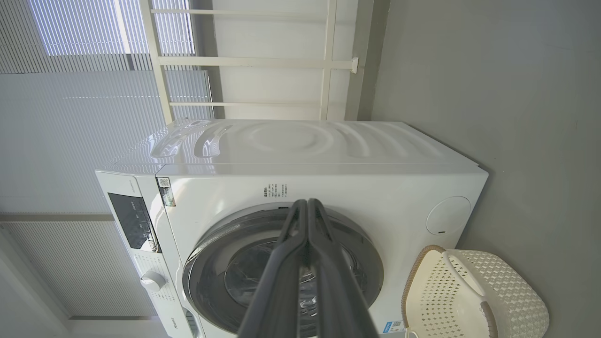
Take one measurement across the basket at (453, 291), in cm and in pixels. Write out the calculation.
True span ≈ 25.8 cm
Edges: (404, 291), (534, 291)
Apparent span = 534 - 404 = 130 px
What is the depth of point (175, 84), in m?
1.083
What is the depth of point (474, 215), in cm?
53.2
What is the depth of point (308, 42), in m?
1.074
